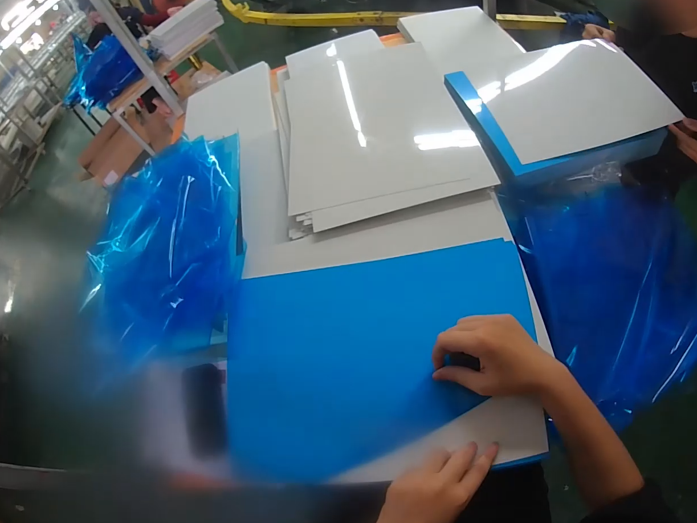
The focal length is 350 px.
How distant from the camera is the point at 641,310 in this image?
1.093 feet

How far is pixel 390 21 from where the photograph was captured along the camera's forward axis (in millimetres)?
1001

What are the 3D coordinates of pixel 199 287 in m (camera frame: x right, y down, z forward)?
(-0.191, 0.033, 0.421)

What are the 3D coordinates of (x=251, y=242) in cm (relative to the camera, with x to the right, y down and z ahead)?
(-13.8, -2.7, 48.6)

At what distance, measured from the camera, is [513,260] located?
1.282 feet

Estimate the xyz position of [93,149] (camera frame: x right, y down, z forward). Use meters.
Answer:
(-2.284, -1.005, 2.403)

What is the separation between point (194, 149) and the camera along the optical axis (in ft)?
1.76

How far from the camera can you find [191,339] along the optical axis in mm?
398

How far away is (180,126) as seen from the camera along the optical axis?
897 mm

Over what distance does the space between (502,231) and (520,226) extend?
3.2 cm

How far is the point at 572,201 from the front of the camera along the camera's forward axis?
42.4 centimetres

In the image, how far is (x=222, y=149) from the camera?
1.827 ft

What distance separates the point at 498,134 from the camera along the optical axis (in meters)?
0.47
